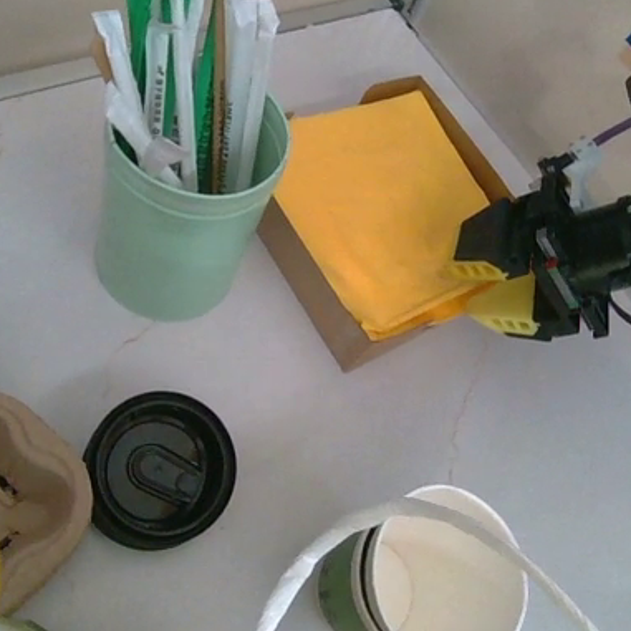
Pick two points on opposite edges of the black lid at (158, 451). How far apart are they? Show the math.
Physical size ≈ 8.9 cm
Opposite edges: (149, 393), (173, 545)
Size in the image = sqrt((173 - 149)^2 + (545 - 393)^2) = 154 px
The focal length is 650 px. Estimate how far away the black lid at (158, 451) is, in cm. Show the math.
Distance from the camera = focal length * physical size / size in the image = 650 * 8.9 / 154 = 37.6 cm
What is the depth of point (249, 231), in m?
0.414
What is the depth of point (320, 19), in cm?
70.8
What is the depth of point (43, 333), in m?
0.444
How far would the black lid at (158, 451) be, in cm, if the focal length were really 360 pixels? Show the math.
Distance from the camera = focal length * physical size / size in the image = 360 * 8.9 / 154 = 20.8 cm
